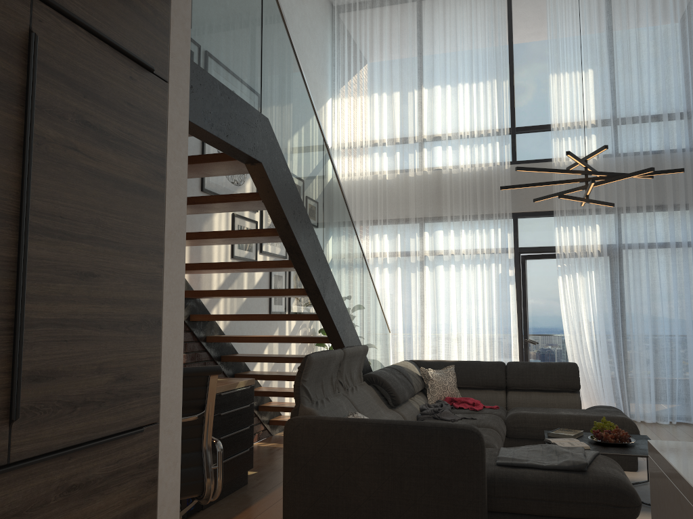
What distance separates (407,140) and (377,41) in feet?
4.63

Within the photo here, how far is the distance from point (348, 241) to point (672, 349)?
423 cm

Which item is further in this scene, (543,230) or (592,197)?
(543,230)

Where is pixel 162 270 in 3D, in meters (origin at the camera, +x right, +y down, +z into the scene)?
(-0.61, 0.04, 2.01)

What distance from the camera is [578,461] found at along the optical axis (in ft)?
9.87

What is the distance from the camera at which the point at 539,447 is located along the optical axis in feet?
11.4

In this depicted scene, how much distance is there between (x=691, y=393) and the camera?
659cm

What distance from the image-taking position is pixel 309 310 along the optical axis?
23.6ft

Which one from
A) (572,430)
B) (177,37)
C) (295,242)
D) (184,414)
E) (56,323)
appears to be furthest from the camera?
(572,430)

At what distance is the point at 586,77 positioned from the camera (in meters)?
7.18

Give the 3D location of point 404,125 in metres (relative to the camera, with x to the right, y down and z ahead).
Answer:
(0.76, -1.77, 7.90)

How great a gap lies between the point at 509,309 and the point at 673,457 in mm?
6022

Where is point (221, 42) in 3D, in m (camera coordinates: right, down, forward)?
(-0.60, -1.04, 2.87)

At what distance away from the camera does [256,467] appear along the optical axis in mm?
4774

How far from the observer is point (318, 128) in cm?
420

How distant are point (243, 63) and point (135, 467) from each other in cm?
209

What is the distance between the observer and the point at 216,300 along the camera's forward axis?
5.08 meters

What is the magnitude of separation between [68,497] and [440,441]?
1.87 meters

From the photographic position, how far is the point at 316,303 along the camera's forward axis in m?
4.10

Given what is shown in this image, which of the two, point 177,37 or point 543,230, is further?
point 543,230

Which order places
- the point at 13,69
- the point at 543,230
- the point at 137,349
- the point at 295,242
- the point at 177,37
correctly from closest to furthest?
the point at 13,69, the point at 137,349, the point at 177,37, the point at 295,242, the point at 543,230

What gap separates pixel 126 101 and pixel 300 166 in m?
2.03

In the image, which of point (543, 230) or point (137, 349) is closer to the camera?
point (137, 349)
